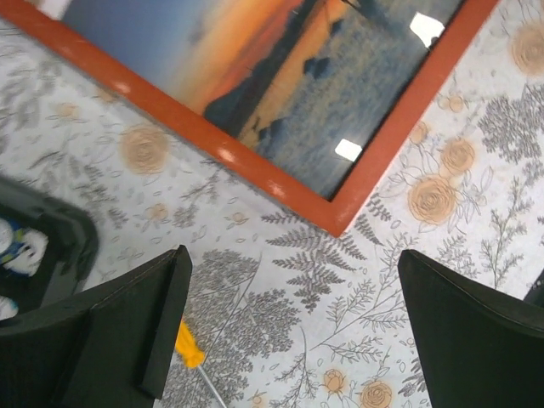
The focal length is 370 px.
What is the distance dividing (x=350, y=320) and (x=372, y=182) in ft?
0.383

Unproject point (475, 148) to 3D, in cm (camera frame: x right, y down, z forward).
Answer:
(16.7, -4.6, 28.6)

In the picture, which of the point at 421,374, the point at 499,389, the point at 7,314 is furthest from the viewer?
the point at 421,374

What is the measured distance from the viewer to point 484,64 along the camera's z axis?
0.925 ft

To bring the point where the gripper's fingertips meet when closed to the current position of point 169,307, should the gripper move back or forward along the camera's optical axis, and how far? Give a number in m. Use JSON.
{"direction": "back", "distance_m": 0.022}

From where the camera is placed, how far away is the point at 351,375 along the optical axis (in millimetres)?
305

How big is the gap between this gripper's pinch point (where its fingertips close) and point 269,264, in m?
0.158

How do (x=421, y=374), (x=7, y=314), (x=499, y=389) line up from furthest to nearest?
1. (x=421, y=374)
2. (x=7, y=314)
3. (x=499, y=389)

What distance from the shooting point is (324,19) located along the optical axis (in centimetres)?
28.4

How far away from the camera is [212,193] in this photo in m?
0.302

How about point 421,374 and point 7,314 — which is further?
point 421,374

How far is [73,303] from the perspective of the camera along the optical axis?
9.2 cm

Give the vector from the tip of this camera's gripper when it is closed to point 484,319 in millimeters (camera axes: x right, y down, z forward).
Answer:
(38, 6, -71)

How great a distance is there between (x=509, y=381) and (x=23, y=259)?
312 mm

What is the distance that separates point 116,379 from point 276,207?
0.709 feet

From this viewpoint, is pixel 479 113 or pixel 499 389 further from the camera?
pixel 479 113

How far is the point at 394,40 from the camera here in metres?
0.281

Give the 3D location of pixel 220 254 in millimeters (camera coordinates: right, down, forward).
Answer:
(-42, 42, 305)

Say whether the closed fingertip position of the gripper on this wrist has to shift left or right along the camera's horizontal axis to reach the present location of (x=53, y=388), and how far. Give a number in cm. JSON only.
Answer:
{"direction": "left", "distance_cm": 5.0}

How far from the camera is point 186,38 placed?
0.957 feet

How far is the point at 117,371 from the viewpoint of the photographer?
0.301ft

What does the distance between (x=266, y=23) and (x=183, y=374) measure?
11.64 inches

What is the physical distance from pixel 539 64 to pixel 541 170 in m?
0.086

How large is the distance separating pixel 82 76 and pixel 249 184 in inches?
6.21

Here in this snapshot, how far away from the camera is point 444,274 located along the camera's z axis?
10.6 cm

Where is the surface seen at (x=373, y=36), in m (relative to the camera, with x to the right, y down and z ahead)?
(0.080, -0.131, 0.282)

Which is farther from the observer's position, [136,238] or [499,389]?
[136,238]
